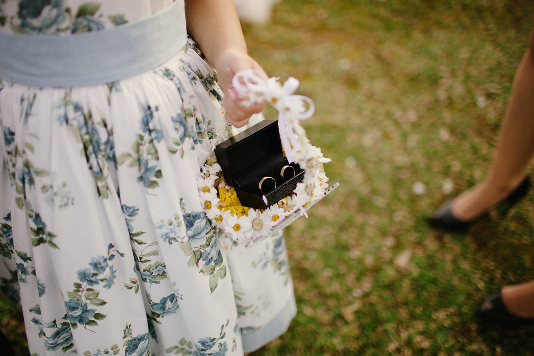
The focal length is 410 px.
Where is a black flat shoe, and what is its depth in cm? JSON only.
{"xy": [459, 224], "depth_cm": 84.0}
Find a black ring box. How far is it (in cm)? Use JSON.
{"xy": [256, 165], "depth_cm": 45.6}
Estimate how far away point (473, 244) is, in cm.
82.7
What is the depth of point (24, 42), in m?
0.366
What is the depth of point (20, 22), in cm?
36.0
